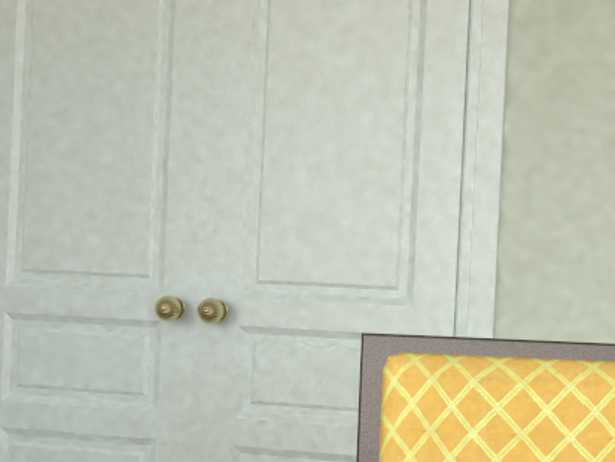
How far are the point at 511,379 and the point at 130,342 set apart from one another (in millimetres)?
1975

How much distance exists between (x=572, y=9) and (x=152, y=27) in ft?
3.77

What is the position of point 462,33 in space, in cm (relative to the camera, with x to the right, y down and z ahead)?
(40, -51, 342)

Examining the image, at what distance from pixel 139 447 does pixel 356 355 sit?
677mm

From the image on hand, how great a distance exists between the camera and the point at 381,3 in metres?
3.49

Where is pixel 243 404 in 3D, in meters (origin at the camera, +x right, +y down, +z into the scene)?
(-0.17, 0.47, 3.57)

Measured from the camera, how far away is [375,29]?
11.5 feet

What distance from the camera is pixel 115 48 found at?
372cm

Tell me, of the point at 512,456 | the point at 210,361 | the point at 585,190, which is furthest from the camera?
the point at 210,361

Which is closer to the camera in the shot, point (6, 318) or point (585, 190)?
point (585, 190)

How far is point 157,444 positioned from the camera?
11.9 feet

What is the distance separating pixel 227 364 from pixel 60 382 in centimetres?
50

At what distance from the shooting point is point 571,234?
3299 mm

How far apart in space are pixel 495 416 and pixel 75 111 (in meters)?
2.20

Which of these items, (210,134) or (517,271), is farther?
(210,134)

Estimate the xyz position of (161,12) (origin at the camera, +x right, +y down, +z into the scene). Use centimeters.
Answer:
(-40, -60, 369)

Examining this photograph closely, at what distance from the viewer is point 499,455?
1.83 meters

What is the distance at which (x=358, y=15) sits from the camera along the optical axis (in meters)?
3.51

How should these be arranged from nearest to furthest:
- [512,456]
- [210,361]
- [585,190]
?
[512,456] → [585,190] → [210,361]

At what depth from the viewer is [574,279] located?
3.29 meters

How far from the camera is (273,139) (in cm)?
357

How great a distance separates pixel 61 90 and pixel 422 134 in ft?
3.43

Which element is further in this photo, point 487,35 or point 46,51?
point 46,51
